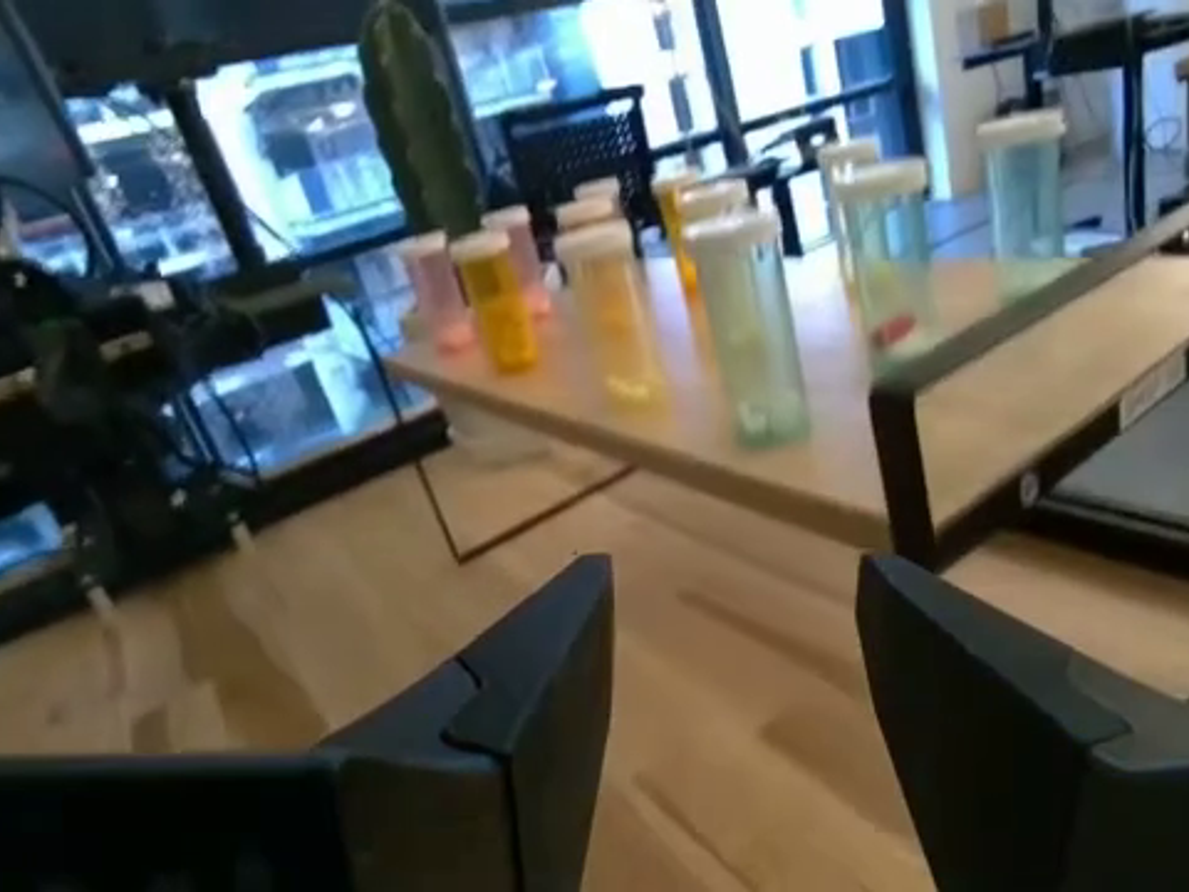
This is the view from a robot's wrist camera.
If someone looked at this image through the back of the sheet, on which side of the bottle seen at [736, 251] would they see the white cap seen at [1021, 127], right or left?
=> left
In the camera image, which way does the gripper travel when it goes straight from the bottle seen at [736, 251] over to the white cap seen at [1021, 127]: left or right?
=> right
